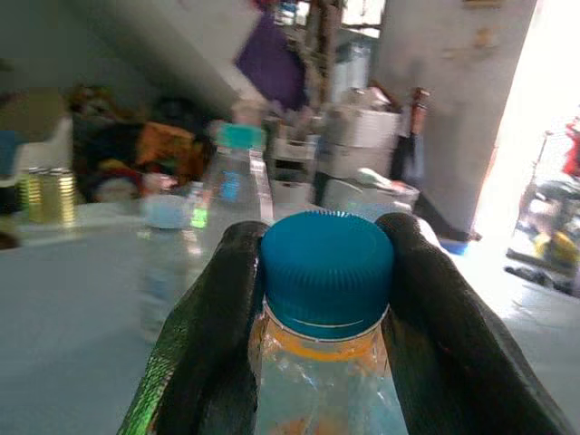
distance the blue cap at 327,273 and the spot at 220,266 -> 2.1 centimetres
Which one is closer up, the blue cap at 327,273 or the spot at 168,198? -> the blue cap at 327,273
Does the spot at 341,391 lie farther from the camera than the spot at 294,308? (Y/N) -> Y
How far away does the spot at 302,318 sit from the point where this was shot? -> 7.8 centimetres
Tell me the distance from the viewpoint to the spot at 220,266. -> 7.2 centimetres
Find out if the spot at 178,257 is farther than 50 centimetres from the camera
(Y/N) -> N
The spot at 176,227: less than 40 centimetres from camera? (Y/N) -> Y
